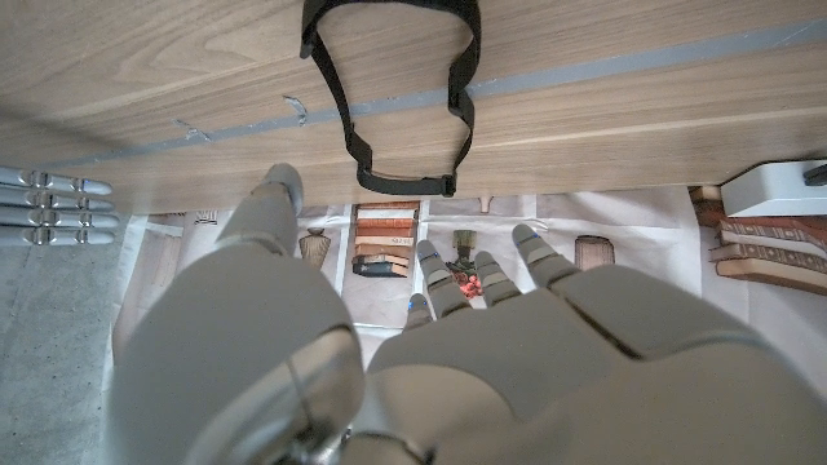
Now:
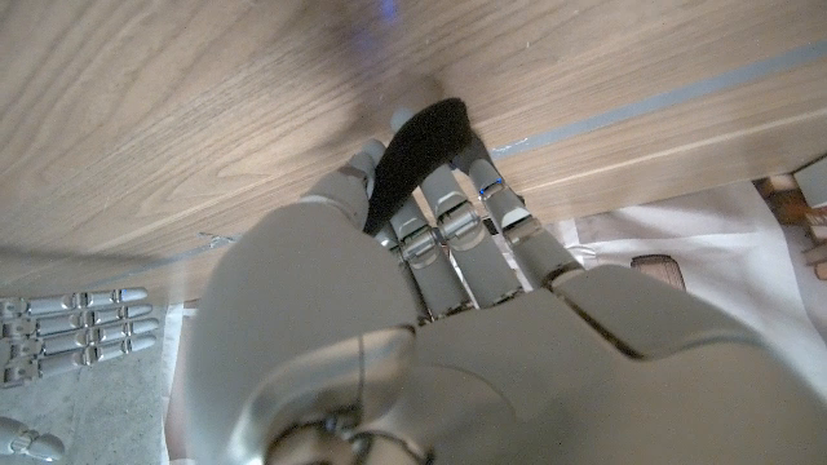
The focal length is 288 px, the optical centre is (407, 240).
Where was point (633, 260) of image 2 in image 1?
[578, 238]
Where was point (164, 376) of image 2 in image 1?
[118, 284]
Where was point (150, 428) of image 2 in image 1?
[97, 331]
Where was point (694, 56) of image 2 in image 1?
[637, 22]
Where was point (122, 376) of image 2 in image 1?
[72, 274]
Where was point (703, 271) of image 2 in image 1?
[632, 257]
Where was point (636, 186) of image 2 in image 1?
[590, 167]
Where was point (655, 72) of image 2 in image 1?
[605, 32]
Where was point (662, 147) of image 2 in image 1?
[612, 124]
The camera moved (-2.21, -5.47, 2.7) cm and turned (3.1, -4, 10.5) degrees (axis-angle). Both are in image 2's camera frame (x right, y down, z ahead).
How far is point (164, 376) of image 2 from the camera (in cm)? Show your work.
In image 1: (118, 284)
Lens distortion: small, but non-square pixels can throw off triangulation
Estimated depth ≈ 79.0 cm
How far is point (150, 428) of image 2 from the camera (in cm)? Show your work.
In image 1: (97, 331)
Lens distortion: small, but non-square pixels can throw off triangulation
Estimated depth ≈ 74.6 cm
